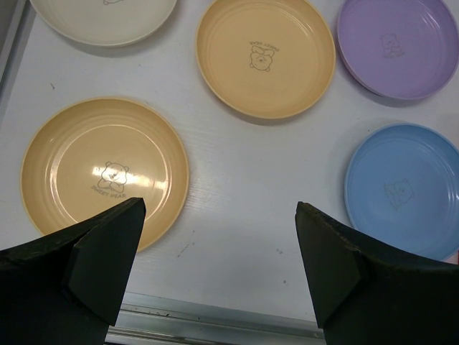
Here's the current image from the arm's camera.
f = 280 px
Question: Tapping the blue plate located at column 402, row 187 on its left edge sends it which way, away from the centre or toward the centre of the image?
Answer: away from the centre

Question: Pulling the blue plate located at column 402, row 187 toward the side edge of the photo it's closest to: right or left?
Answer: right

